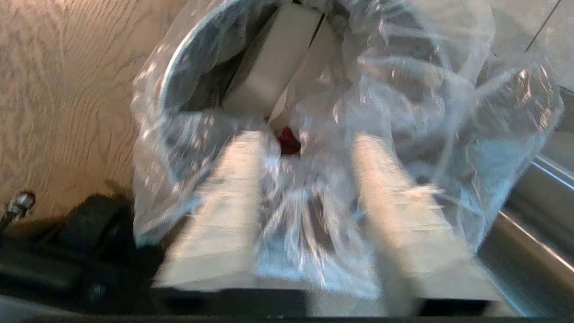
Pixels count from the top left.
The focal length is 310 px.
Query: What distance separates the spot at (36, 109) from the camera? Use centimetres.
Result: 48.6
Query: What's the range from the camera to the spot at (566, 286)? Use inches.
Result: 11.9
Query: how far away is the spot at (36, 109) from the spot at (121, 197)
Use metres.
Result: 0.191
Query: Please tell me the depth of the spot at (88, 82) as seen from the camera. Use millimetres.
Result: 472
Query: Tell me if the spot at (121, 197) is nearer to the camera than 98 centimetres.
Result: yes
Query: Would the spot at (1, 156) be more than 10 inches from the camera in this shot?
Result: yes
